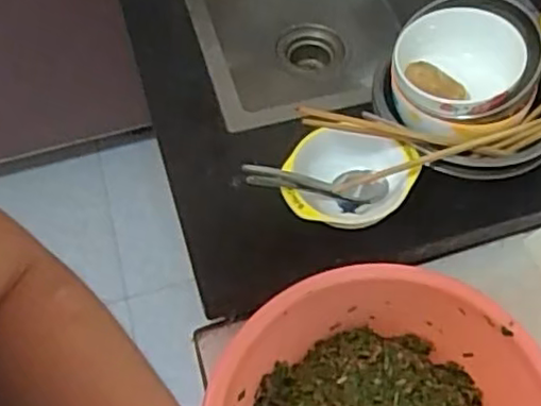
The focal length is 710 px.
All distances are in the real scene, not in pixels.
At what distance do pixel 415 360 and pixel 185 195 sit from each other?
0.291m

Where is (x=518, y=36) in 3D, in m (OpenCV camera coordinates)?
(0.252, -0.169, 0.691)

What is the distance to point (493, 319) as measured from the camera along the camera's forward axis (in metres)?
0.605

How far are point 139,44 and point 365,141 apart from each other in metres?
0.362

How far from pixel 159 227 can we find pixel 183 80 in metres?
0.837

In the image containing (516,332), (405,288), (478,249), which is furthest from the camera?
(478,249)

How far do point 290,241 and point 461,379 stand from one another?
0.693ft

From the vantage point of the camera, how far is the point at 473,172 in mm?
681

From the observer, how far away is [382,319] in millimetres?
670

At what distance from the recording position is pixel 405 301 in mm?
659

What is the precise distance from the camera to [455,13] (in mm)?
728

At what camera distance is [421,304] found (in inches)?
25.84

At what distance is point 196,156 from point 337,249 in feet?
0.649

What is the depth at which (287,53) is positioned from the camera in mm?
1165

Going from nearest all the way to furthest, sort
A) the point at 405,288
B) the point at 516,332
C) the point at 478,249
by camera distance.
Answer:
the point at 516,332 < the point at 405,288 < the point at 478,249

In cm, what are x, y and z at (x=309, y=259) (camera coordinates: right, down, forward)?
(4.0, 5.6, 69.4)

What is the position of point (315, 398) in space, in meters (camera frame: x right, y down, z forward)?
(0.040, 0.168, 0.615)

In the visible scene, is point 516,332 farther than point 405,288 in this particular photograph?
No

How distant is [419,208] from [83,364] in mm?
436

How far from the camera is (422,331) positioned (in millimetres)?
665

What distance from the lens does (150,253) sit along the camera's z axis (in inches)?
64.13

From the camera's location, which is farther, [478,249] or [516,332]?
[478,249]
